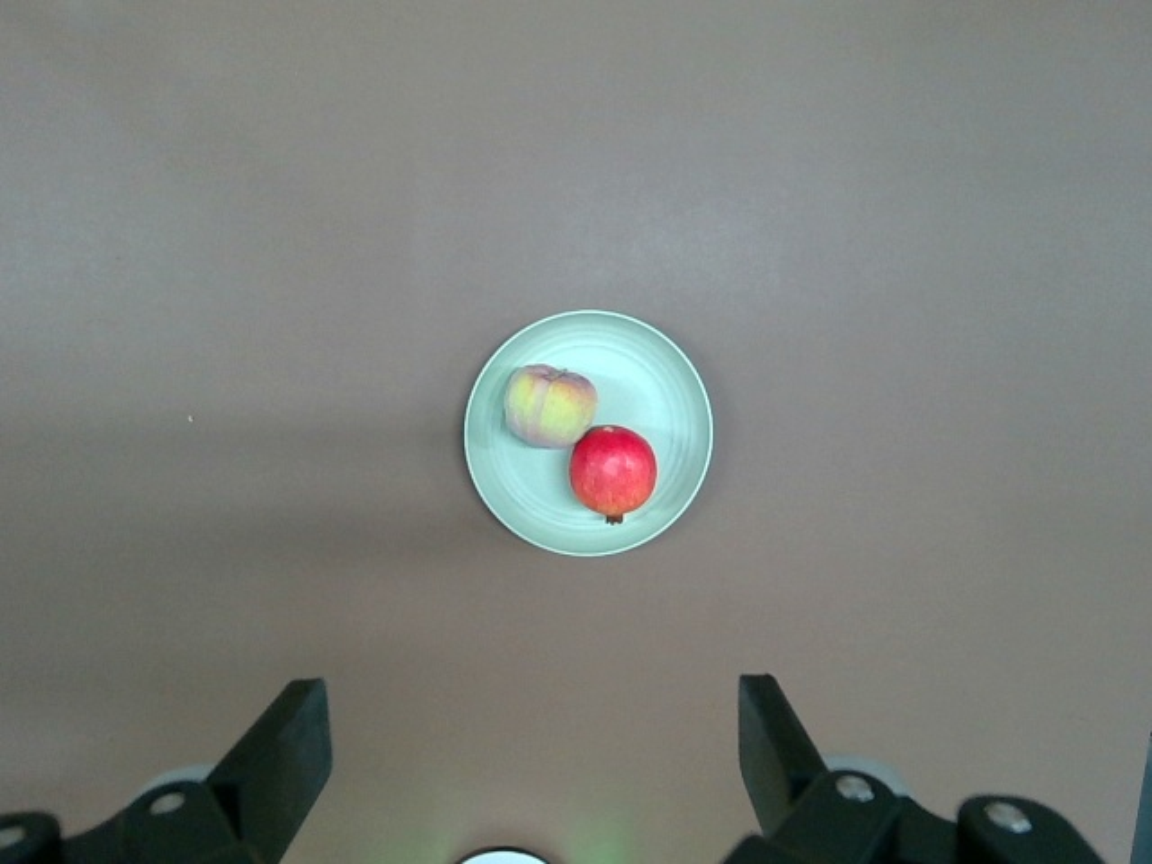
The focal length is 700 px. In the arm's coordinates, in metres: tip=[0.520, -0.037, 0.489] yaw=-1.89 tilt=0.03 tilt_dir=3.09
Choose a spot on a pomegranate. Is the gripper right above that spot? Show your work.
Pomegranate: at (614, 459)
Where the gripper would land: (557, 431)
Gap right in the image ~ 0.048 m
Gap up in the image ~ -0.025 m
Image right, in the arm's axes = (cos(yaw), sin(yaw)) = (cos(-1.89), sin(-1.89)) = (-0.314, -0.949)
Image up, in the arm's axes = (-sin(yaw), cos(yaw)) = (0.949, -0.314)
Move = gap right * image right + gap up * image up = 0.048 * (-0.314, -0.949) + (-0.025) * (0.949, -0.314) = (-0.039, -0.038) m
Target = tip + move = (0.520, -0.037) + (-0.039, -0.038) = (0.481, -0.075) m
Length of the move = sqrt((-0.039)**2 + (-0.038)**2) = 0.054 m
Lined up (within 0.02 m)? 0.054 >= 0.02, so no
